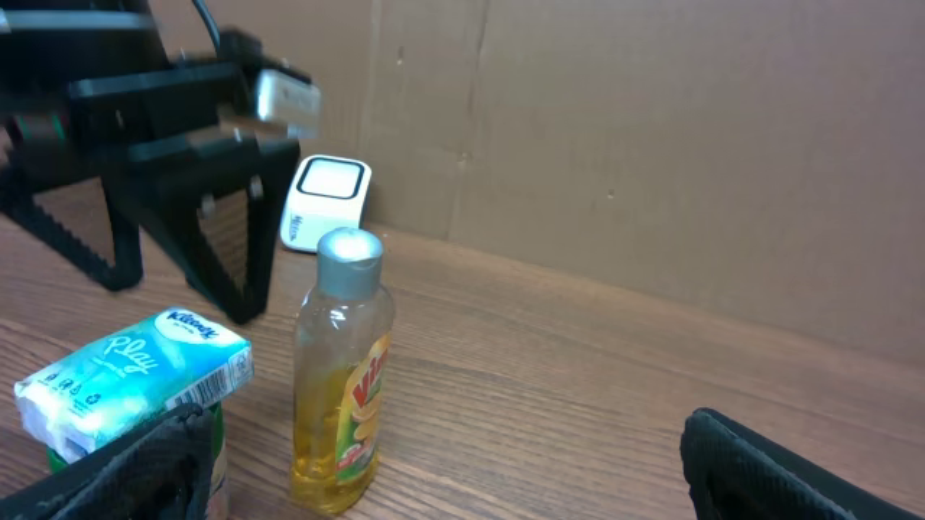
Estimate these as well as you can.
Would a hand coming straight in from the right edge of the frame pass the yellow bottle at 349,308's horizontal position before reaching the mint-green packet at 171,361's? Format: JSON
Answer: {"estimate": "yes"}
From the wrist camera's view, on which side of the gripper, right or left, could another object sit without sharing the yellow bottle at 349,308's side? Format: JSON
Answer: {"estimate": "right"}
If the mint-green packet at 171,361 slid sideways at a constant speed, which way, left or right, would get it out of the photo later? Format: JSON
Answer: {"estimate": "right"}
